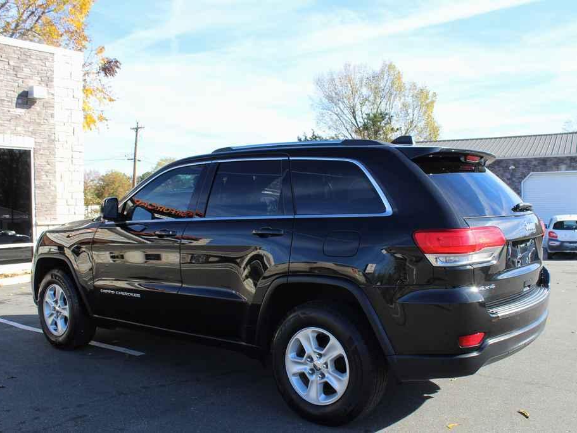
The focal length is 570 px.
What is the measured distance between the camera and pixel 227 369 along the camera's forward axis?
5.17 metres

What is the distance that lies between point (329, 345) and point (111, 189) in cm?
5861

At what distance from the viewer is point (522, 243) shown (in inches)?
155

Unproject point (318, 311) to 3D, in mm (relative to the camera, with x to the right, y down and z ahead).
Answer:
(198, 631, 3797)

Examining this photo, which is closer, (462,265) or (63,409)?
(462,265)

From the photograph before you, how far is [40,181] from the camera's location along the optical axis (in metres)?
13.2

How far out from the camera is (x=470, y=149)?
4.10 metres

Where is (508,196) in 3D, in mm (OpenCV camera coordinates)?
(1638, -146, 4251)

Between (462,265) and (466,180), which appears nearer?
(462,265)

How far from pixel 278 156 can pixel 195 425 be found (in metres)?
2.03

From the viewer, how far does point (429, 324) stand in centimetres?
339

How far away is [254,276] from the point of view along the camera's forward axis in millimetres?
4120

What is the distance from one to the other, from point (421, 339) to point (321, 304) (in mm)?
732

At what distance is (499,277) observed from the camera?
3.59 meters

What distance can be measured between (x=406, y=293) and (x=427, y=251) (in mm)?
285

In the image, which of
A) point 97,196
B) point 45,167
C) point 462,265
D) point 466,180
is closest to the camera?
point 462,265

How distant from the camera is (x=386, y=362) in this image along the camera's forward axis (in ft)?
12.0

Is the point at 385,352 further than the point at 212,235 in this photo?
No

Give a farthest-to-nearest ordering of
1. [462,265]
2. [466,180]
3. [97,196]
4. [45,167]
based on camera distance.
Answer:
[97,196] → [45,167] → [466,180] → [462,265]

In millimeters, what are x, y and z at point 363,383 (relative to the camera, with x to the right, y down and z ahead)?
(470, 1053, 3599)

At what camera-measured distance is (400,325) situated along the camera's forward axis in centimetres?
347

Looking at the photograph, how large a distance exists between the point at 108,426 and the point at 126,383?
3.17ft

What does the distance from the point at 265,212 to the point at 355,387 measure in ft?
4.69
